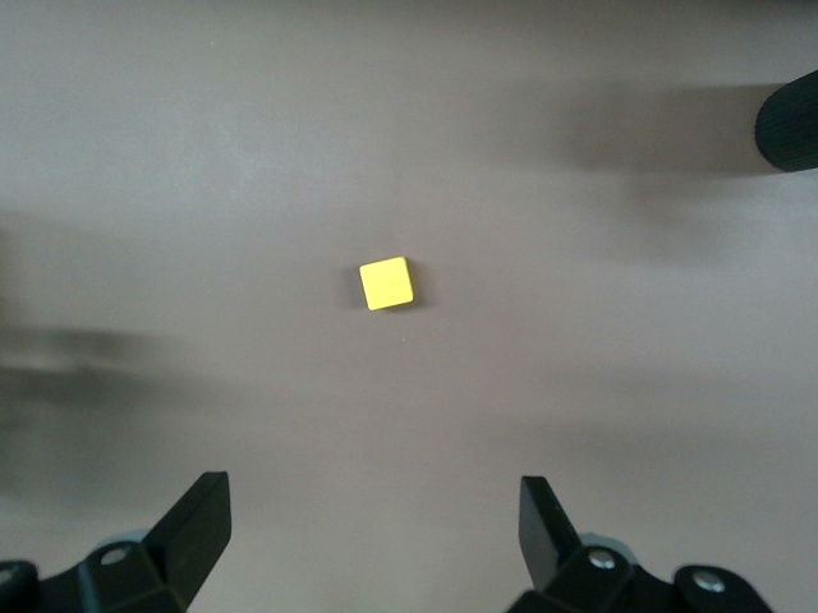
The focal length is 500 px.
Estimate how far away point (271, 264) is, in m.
0.591
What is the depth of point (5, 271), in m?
0.607
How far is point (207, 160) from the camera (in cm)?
57.7
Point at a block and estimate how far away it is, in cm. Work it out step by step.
Pixel: (387, 284)
Edge pixels: (362, 289), (412, 278)
Span in pixels = sqrt((412 - 362)^2 + (289 - 278)^2) = 51 px
Physical span ≈ 5.5 cm
Distance = focal length * physical span / span in pixels = 500 * 5.5 / 51 = 53.9 cm
